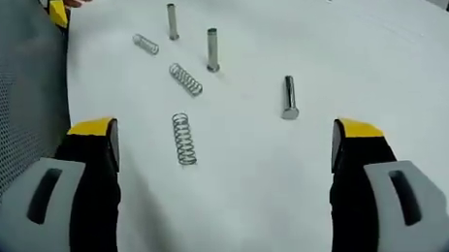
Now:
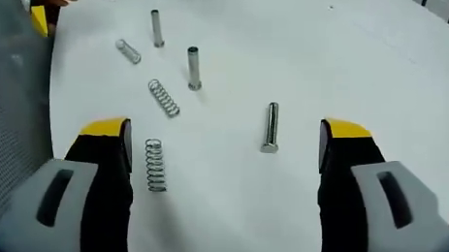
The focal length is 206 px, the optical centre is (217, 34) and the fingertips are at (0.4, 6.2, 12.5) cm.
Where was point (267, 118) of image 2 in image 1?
[284, 89]
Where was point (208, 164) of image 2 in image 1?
[233, 133]
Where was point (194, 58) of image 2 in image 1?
[213, 39]
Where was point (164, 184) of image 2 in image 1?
[194, 156]
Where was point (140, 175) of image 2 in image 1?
[165, 152]
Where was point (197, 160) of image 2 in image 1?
[223, 131]
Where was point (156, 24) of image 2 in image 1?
[172, 18]
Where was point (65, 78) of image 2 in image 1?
[83, 72]
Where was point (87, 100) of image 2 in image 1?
[108, 89]
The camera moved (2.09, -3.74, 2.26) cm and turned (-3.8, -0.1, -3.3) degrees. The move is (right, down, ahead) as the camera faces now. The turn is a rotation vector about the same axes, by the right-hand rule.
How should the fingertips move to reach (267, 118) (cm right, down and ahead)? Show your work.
In image 1: (284, 89)
Lens distortion: small
Without the rotation = (284, 89) rotated by (3.8, 0.1, 3.3) degrees = (280, 78)
Disparity in y = 78 - 118 = -40 px
Pixels from centre = 78 - 34 = 44 px
Depth = (focal length * move down - pixels from centre * move ahead) / disparity = (206 * (-3.74) - 44 * 2.26) / (-40) = (-770.44 - 99.44) / (-40) = -869.88 / (-40) = 21.7 cm
Right of the camera ≈ 5.7 cm
Down from the camera ≈ 9.5 cm
Offset = (right, down, depth) - fingertips = (5.7, 9.5, 21.7) - (0.4, 6.2, 12.5) = (5.3, 3.3, 9.2) cm
Between the fingers? no
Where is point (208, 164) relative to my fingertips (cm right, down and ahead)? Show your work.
In image 1: (233, 133)
Lens distortion: too large to triangulate
Depth by eye ≈ 16.6 cm
Right of the camera ≈ -0.9 cm
Down from the camera ≈ 12.2 cm
Offset = (right, down, depth) - fingertips = (-0.9, 12.2, 16.6) - (0.4, 6.2, 12.5) = (-1.3, 6.0, 4.1) cm
Between the fingers? no
